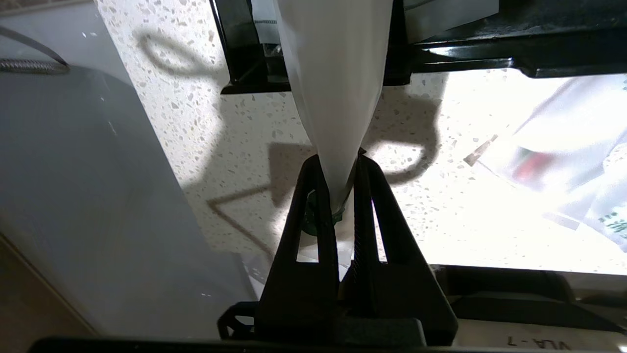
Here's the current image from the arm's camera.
the surface at <69, 67> distance from viewpoint (cm) = 50.3
farther from camera (the surface at <64, 44> vs the surface at <133, 26>) = surface at <64, 44>
depth to the surface at <141, 50> (cm) = 20.7
camera distance difference the surface at <181, 155> vs the surface at <452, 102> (cm) = 6.7
the surface at <488, 177> observed depth (cm) = 20.4
